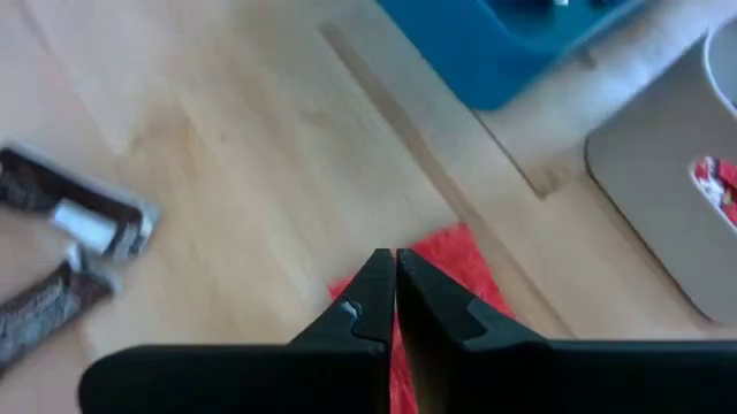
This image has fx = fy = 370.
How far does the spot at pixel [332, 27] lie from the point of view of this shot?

Approximately 220 millimetres.

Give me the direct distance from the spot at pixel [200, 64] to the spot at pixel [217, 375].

Approximately 212 millimetres.

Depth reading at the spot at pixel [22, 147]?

Approximately 190 millimetres.

